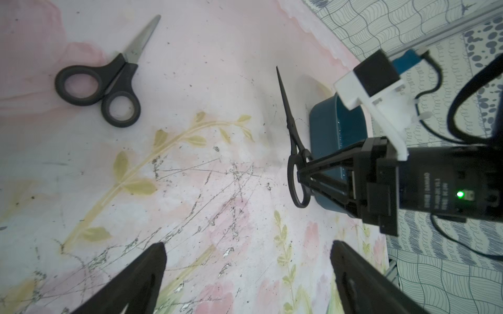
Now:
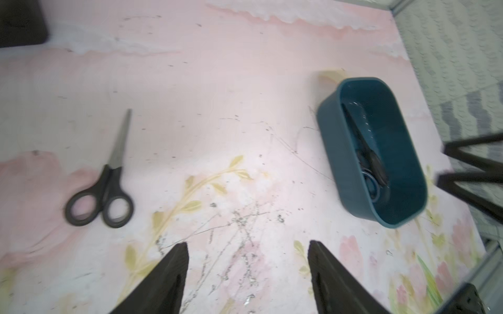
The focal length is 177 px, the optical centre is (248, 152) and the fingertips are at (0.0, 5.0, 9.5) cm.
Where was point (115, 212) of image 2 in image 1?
[116, 110]
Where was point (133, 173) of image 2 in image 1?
[146, 80]
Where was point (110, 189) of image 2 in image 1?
[118, 82]
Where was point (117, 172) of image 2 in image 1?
[132, 69]
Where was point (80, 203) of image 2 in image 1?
[76, 80]
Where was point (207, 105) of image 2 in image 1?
[230, 56]
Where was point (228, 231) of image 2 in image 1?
[224, 179]
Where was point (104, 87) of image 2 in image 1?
out of view
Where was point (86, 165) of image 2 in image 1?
[95, 43]
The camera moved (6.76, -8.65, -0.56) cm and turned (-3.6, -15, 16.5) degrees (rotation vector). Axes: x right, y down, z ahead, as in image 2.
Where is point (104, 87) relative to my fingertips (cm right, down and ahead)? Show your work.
Same point in image 1: out of view, so can't triangulate
Depth by eye ≈ 23.4 cm
Right of the camera ≈ -19.0 cm
Down from the camera ≈ -8.1 cm
From the fingertips = (right, down, depth) − fingertips = (-19.0, -8.1, 23.4) − (0.0, 5.0, 9.5) = (-19.0, -13.1, 13.9) cm
Between the fingers? no
